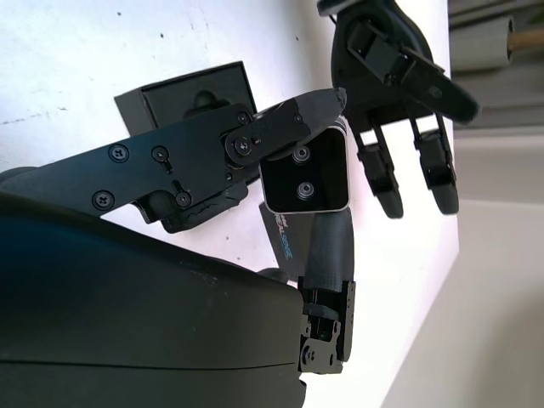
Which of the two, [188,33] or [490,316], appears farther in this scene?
[490,316]

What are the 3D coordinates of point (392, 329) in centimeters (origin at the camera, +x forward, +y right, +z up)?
(61.9, 21.0, -23.2)

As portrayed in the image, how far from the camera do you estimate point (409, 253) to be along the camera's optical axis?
63.2 cm

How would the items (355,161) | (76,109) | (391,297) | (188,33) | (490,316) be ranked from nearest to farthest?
(76,109) → (188,33) → (355,161) → (391,297) → (490,316)

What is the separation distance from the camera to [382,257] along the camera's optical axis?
548 mm

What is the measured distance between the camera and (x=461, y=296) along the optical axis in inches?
32.40

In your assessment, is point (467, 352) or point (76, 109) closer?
point (76, 109)

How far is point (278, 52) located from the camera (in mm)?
325

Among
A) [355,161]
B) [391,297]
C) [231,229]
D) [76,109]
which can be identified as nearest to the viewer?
[76,109]

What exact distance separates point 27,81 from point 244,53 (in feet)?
0.550

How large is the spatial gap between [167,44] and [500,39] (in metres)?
1.593

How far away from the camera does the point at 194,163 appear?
0.085m

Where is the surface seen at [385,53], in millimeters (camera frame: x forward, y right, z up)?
(268, 86, 122)

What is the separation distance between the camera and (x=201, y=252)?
0.936 feet

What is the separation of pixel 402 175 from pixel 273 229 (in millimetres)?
326

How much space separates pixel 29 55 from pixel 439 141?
0.308 m

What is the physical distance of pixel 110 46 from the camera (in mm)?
215

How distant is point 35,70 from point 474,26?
1698mm

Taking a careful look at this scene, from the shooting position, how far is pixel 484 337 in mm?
738

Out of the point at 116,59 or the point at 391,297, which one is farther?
the point at 391,297

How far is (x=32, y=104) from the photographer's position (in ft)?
0.619

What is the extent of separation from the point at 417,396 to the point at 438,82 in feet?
2.049

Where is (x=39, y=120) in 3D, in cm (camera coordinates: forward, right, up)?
(19.2, -13.9, 4.9)
